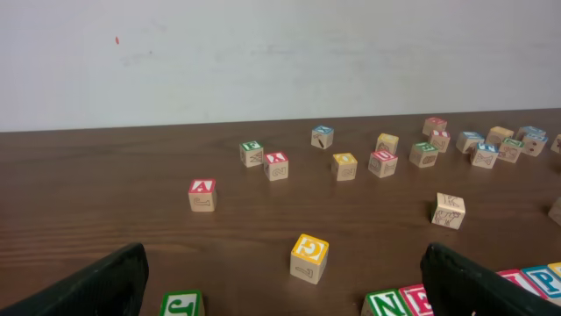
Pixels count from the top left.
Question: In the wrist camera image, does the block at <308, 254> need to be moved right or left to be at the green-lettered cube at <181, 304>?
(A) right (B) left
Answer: B

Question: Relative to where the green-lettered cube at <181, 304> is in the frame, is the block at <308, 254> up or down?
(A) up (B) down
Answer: A

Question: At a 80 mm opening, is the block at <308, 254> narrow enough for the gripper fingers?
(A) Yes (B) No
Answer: A

